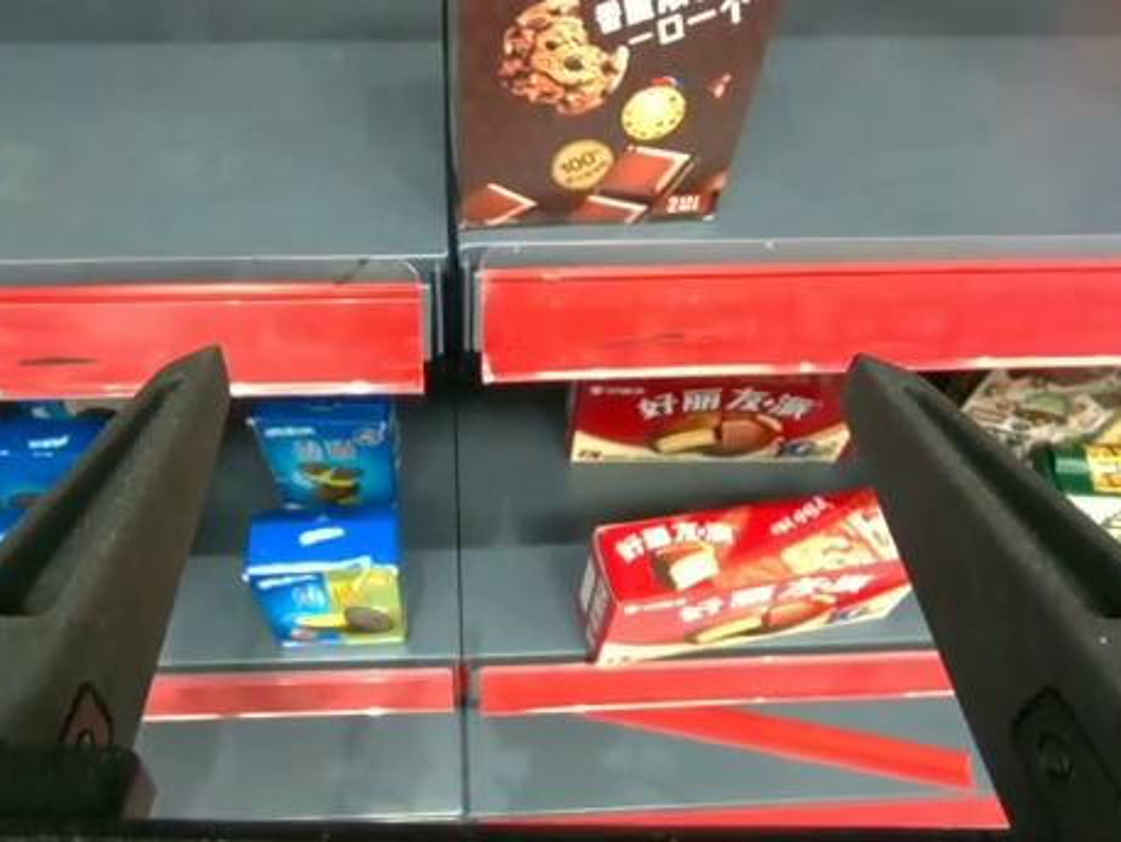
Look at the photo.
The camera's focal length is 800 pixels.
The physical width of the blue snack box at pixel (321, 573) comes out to 3.8 inches.
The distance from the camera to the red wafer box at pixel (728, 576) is 20.1 inches.
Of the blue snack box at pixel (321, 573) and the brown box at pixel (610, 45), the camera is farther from the blue snack box.
